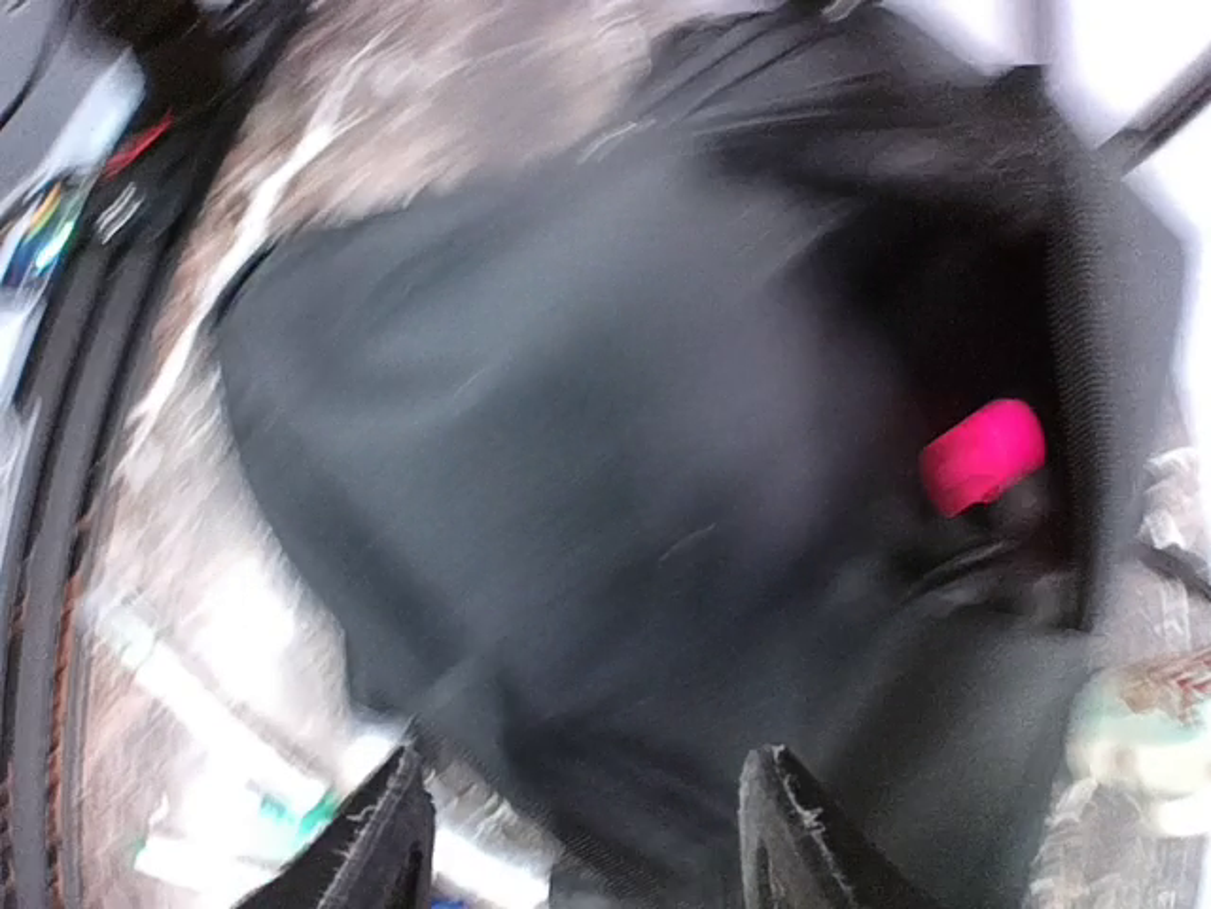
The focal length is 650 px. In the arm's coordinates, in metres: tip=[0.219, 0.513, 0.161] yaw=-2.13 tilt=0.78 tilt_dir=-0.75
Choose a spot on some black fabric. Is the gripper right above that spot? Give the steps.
Black fabric: pixel (581, 421)
Spot straight below the gripper: (560, 754)
Offset right in the picture ≈ 0.001 m
Offset up in the picture ≈ 0.066 m
Picture right, in the arm's axes = (cos(yaw), sin(yaw)) = (cos(-2.13), sin(-2.13)) = (-0.531, -0.848)
Picture up, in the arm's axes = (-sin(yaw), cos(yaw)) = (0.848, -0.531)
Move = offset right * picture right + offset up * picture up = 0.001 * (-0.531, -0.848) + 0.066 * (0.848, -0.531) = (0.055, -0.036) m
Goal = tip + move = (0.219, 0.513) + (0.055, -0.036) = (0.274, 0.477) m
Length of the move = sqrt(0.055^2 + (-0.036)^2) = 0.066 m
Lined up (within 0.02 m)? 0.066 >= 0.02, so no
